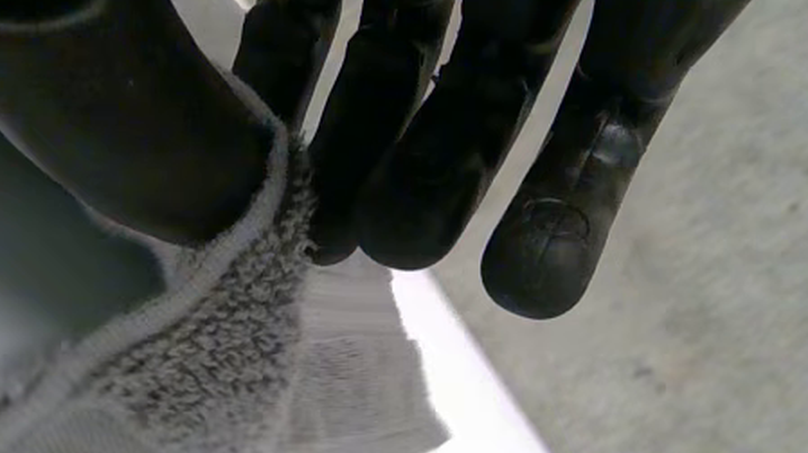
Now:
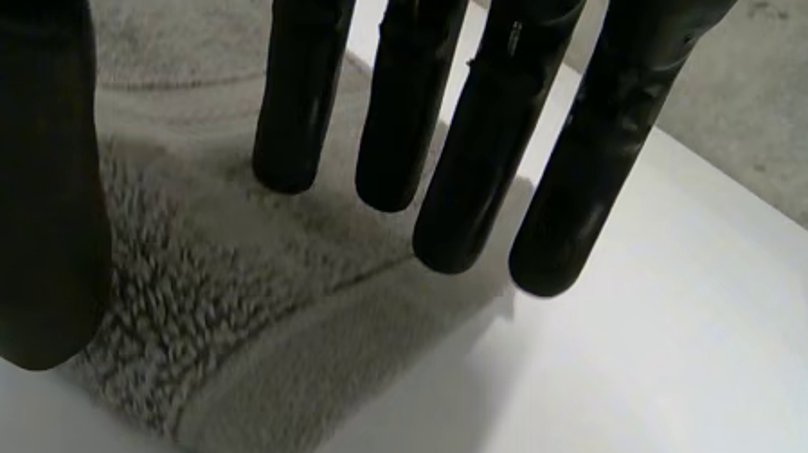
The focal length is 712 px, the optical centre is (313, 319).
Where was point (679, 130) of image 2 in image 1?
[550, 441]
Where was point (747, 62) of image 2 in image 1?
[621, 411]
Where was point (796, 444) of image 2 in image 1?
out of view
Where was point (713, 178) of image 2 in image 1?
out of view
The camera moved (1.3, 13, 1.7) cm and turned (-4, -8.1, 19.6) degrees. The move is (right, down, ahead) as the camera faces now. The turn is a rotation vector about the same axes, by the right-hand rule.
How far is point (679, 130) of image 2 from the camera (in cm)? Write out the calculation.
Same point in image 1: (550, 441)
Lens distortion: small
With the camera's turn undone = (550, 441) rotated by (4, 8.1, -19.6) degrees = (686, 288)
Parallax in y = 288 - 130 = 158 px
Pixels from centre = 288 - 319 = -31 px
Depth = (focal length * move down - pixels from centre * move ahead) / parallax = (712 * 13 - (-31) * 1.7) / 158 = (9256 - (-52.7)) / 158 = 9308.7 / 158 = 58.9 cm
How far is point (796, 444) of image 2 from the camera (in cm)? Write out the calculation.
Same point in image 1: out of view, so can't triangulate
Estimated depth ~ 24.3 cm
